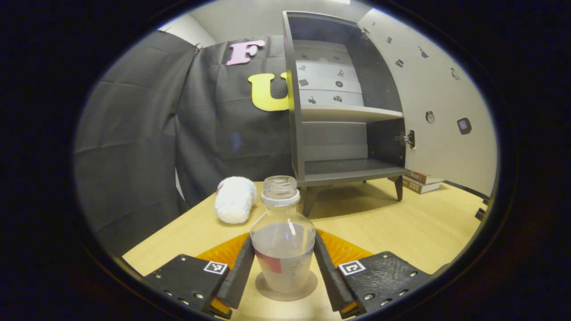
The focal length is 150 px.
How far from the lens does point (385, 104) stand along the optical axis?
0.422m

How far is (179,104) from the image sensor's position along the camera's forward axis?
0.708 metres

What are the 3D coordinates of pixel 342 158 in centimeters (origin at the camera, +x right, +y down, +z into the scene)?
(26.9, -2.5, 61.7)

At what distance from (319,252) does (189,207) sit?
1035mm

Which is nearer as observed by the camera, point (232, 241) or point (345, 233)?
point (232, 241)

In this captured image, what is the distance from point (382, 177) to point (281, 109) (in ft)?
2.110

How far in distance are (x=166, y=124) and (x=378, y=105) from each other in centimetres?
115.3

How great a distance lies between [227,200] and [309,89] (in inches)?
24.60

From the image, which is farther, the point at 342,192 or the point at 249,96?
the point at 249,96

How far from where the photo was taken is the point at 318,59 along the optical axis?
1.838 ft

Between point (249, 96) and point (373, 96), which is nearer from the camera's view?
point (373, 96)

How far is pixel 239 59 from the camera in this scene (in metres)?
0.754

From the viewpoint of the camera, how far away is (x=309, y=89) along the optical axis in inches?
23.14

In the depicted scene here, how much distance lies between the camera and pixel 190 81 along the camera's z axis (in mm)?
710

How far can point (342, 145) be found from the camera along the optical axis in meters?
0.607

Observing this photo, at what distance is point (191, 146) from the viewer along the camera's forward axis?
0.759 m

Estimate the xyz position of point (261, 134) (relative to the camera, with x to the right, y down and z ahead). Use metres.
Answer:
(-0.132, -0.184, 0.785)

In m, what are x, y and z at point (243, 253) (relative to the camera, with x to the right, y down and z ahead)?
(-0.035, 0.088, 0.096)

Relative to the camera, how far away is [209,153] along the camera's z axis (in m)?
0.785

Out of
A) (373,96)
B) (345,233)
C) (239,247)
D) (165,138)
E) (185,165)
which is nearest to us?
(239,247)

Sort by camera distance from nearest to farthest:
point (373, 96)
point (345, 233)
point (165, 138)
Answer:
point (345, 233) → point (373, 96) → point (165, 138)

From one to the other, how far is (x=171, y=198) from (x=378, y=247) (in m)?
0.983

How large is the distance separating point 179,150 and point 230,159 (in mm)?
376
